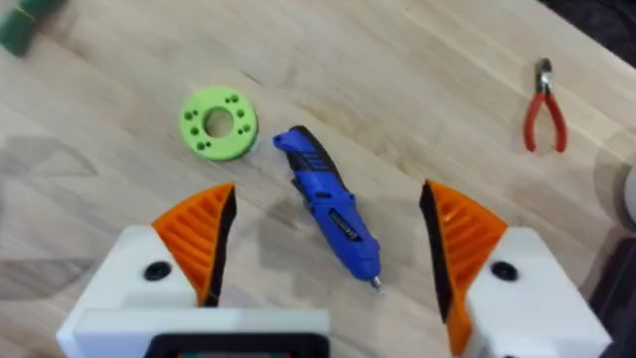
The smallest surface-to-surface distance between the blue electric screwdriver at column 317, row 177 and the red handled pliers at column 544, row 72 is 25.5 centimeters.
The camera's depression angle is 83 deg.
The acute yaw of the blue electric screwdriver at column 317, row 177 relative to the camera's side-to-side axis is 59 deg.
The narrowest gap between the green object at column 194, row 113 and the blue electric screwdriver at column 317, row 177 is 2.2 centimeters.
